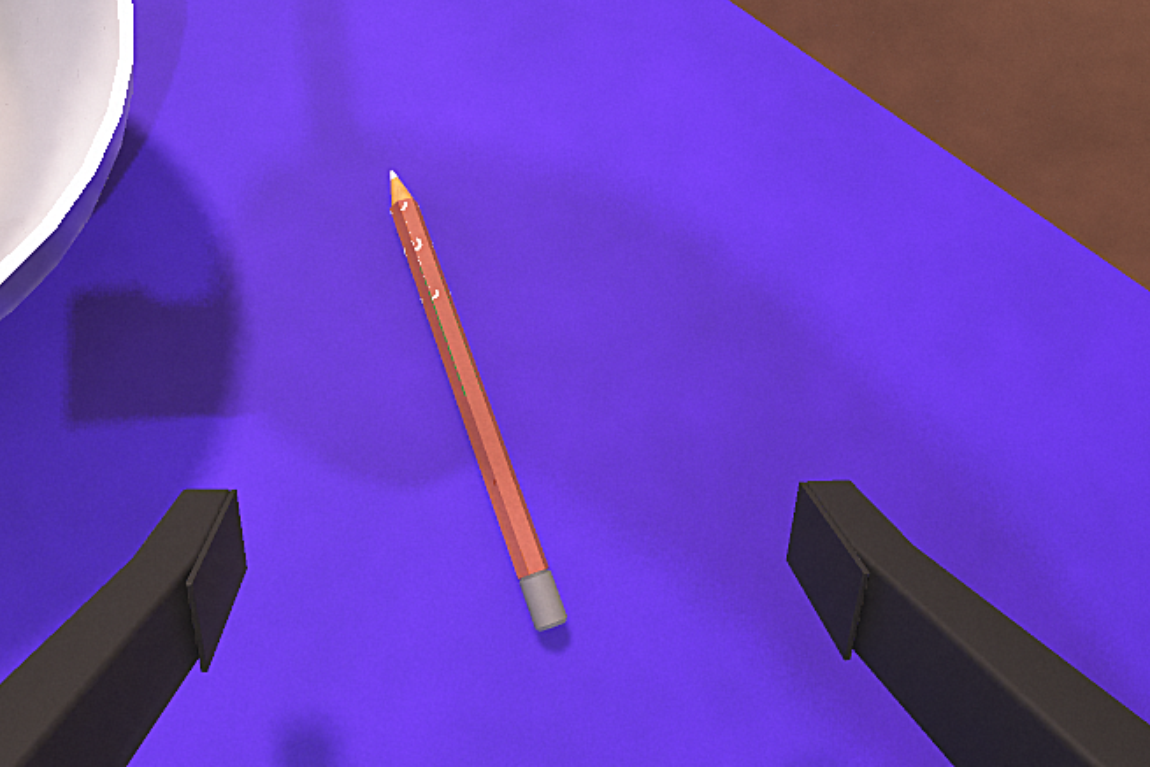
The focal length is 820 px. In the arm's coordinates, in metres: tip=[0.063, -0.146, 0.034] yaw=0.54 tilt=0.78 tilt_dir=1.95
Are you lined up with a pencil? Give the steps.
Pencil: at (476, 415)
Spot straight below the gripper: (472, 561)
Offset right in the picture ≈ 0.000 m
Offset up in the picture ≈ 0.037 m
Picture right, in the arm's axes = (cos(yaw), sin(yaw)) = (cos(0.54), sin(0.54)) = (0.858, 0.514)
Picture up, in the arm's axes = (-sin(yaw), cos(yaw)) = (-0.514, 0.858)
Move = offset right × picture right + offset up × picture up = 0.000 × (0.858, 0.514) + 0.037 × (-0.514, 0.858) = (-0.019, 0.032) m
Target = tip + move = (0.063, -0.146) + (-0.019, 0.032) = (0.044, -0.114) m
Length of the move = √((-0.019)² + 0.032²) = 0.037 m
Lined up (within 0.02 m)? 0.037 ≥ 0.02, so no
